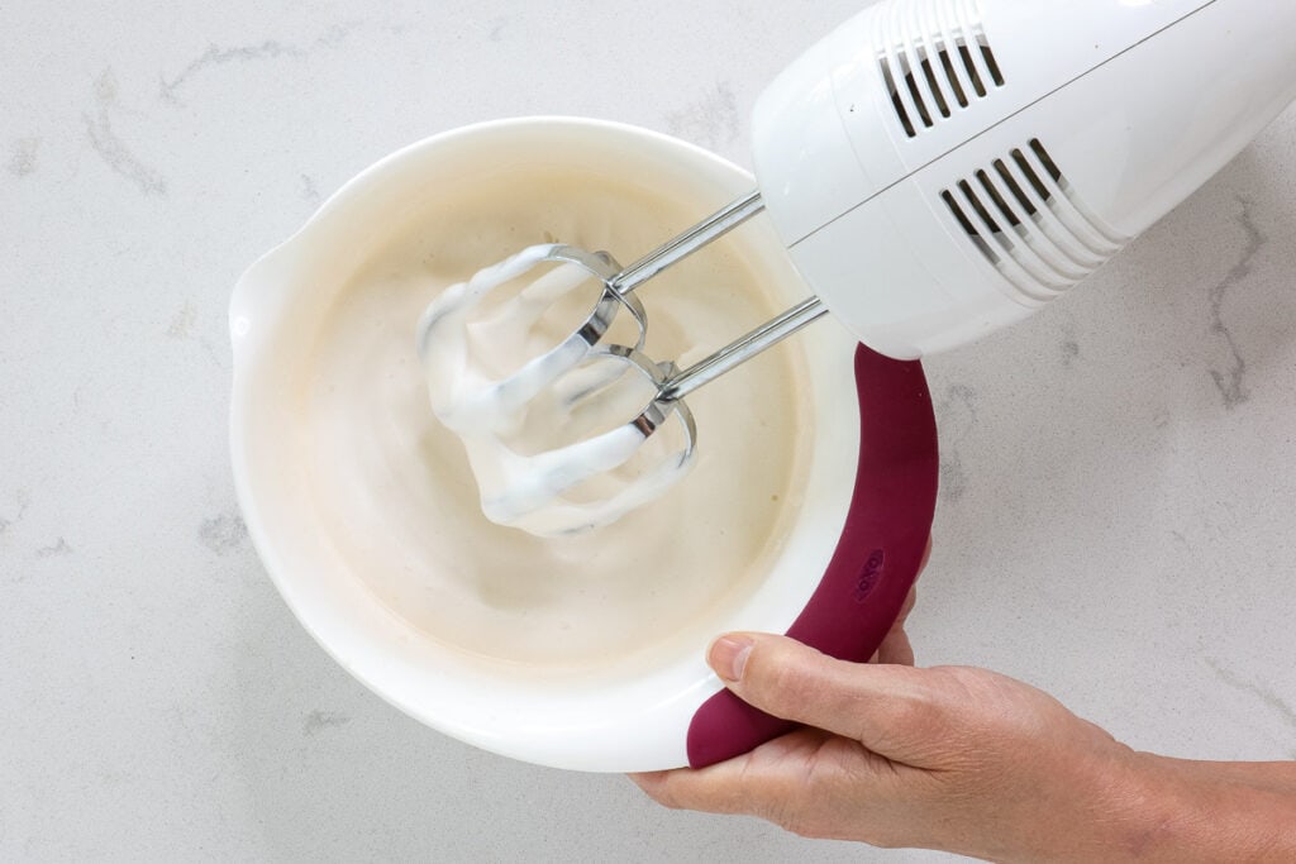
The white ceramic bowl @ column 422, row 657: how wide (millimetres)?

215mm.

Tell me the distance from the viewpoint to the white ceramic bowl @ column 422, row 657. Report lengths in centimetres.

52.7cm.

